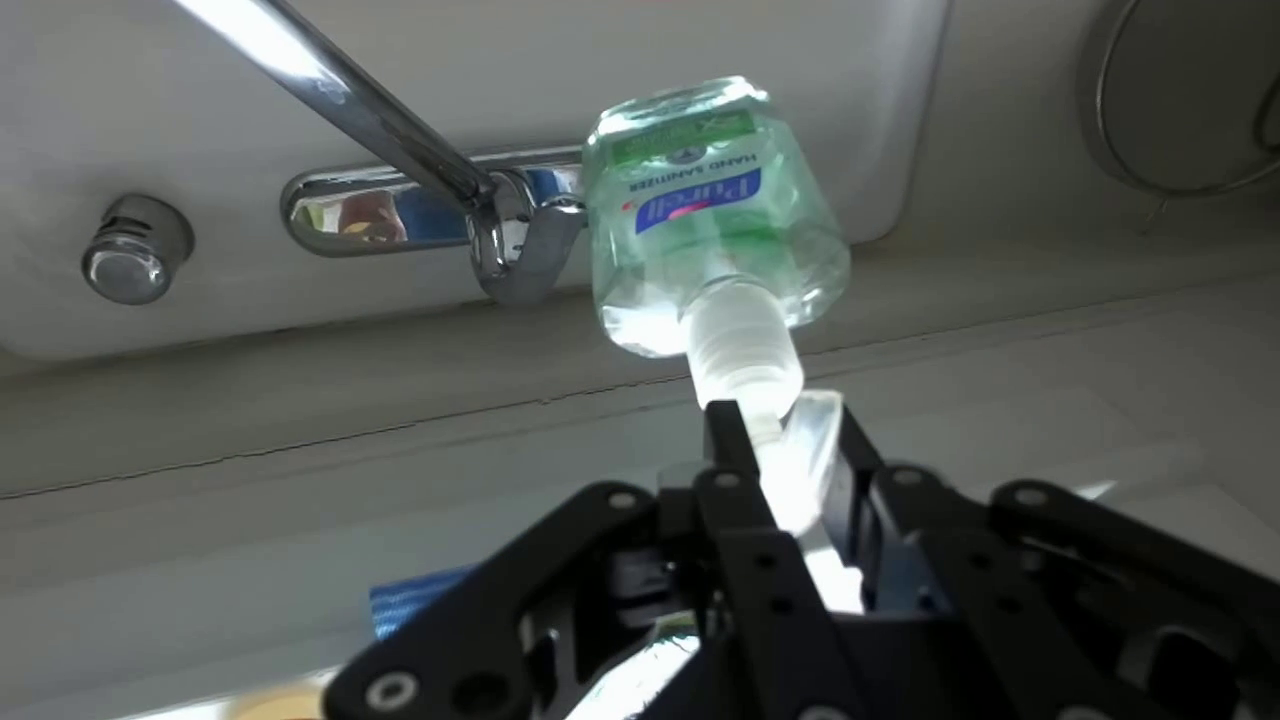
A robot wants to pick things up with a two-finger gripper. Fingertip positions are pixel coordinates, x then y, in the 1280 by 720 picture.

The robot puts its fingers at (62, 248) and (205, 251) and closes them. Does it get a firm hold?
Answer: Yes

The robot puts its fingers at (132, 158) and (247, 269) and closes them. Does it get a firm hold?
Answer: No

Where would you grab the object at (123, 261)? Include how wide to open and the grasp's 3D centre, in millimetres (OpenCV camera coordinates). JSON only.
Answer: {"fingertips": [[78, 219], [196, 278]], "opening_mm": 62, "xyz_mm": [-285, -64, 416]}

